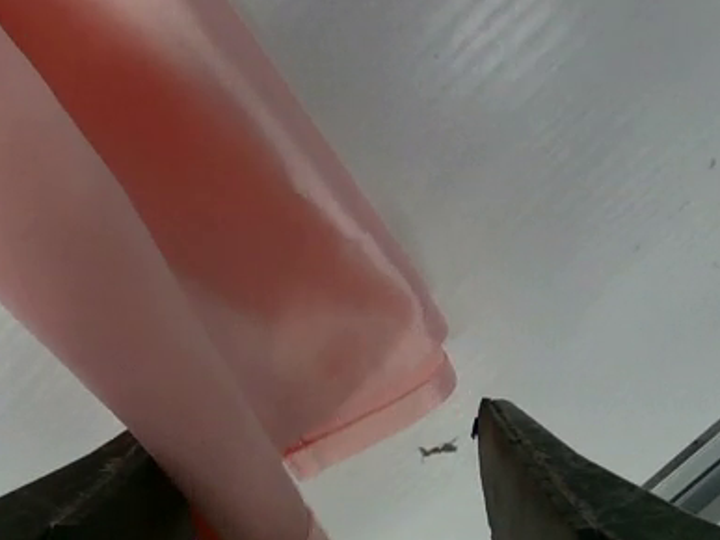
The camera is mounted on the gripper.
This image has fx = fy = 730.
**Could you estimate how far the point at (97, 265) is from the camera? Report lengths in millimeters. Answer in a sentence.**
The camera sees the point at (97, 265) at a depth of 133 mm.

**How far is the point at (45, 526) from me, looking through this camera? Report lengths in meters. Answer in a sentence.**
The point at (45, 526) has a depth from the camera of 0.083 m.

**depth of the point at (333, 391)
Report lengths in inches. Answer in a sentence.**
The range from the camera to the point at (333, 391) is 8.1 in.

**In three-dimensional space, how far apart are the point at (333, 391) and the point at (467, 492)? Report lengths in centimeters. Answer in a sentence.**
The straight-line distance between the point at (333, 391) and the point at (467, 492) is 6.5 cm.

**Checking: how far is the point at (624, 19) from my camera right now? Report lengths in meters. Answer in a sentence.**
From the viewpoint of this photo, the point at (624, 19) is 0.184 m away.

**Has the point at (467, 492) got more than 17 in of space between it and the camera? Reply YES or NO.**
NO.

